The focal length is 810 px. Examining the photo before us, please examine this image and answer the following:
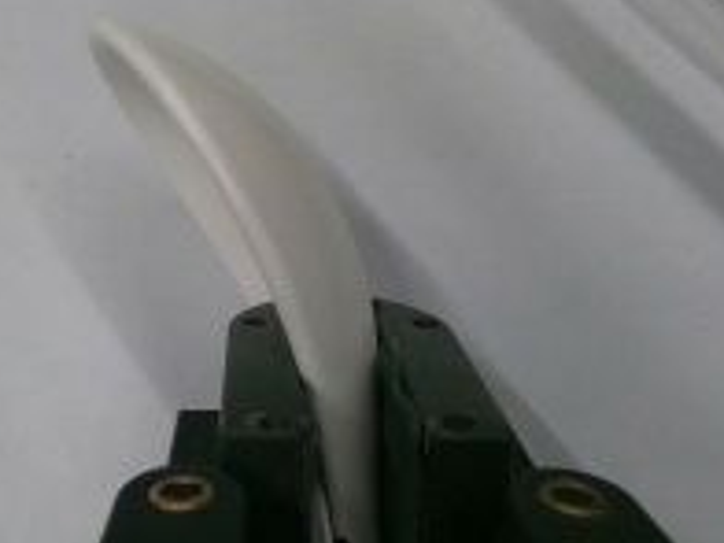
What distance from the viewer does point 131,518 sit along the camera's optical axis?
2.47 inches

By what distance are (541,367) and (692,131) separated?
0.045 meters

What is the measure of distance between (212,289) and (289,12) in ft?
0.170

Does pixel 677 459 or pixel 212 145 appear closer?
pixel 212 145

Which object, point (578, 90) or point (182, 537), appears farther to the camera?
point (578, 90)

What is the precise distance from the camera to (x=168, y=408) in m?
0.108

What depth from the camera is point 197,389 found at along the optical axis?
0.104 m

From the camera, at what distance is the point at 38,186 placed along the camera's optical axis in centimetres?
11.9

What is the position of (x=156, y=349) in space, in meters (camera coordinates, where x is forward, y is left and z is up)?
(0.111, 0.029, -0.011)

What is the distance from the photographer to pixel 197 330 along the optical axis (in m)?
0.111

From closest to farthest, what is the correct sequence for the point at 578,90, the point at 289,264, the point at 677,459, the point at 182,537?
1. the point at 182,537
2. the point at 289,264
3. the point at 677,459
4. the point at 578,90

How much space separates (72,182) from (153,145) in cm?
1.5

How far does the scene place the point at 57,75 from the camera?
0.127 meters

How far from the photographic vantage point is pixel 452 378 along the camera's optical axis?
82 millimetres

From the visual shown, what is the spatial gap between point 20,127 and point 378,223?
59mm

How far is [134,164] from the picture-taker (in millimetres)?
122

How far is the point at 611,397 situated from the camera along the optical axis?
11.4 centimetres

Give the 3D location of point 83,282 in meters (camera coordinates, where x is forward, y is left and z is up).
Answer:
(0.114, 0.041, -0.002)

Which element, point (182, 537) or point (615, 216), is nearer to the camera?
point (182, 537)

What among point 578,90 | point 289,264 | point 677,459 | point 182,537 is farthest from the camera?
point 578,90

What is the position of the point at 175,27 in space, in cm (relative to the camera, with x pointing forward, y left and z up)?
(13.1, 3.1, 4.0)

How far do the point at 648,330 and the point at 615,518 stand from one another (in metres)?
0.055
